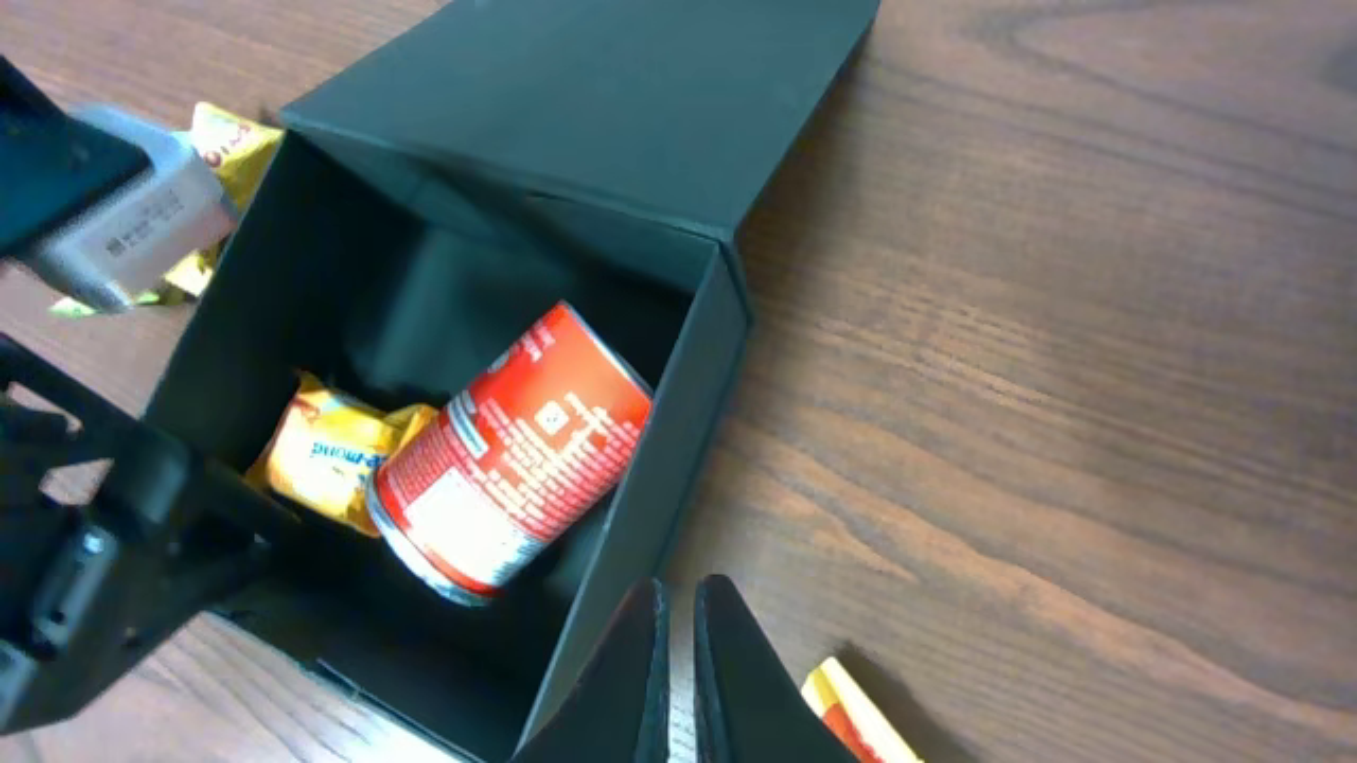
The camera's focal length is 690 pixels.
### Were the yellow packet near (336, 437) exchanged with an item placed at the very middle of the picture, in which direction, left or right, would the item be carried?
left

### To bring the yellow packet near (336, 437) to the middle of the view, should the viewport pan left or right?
left

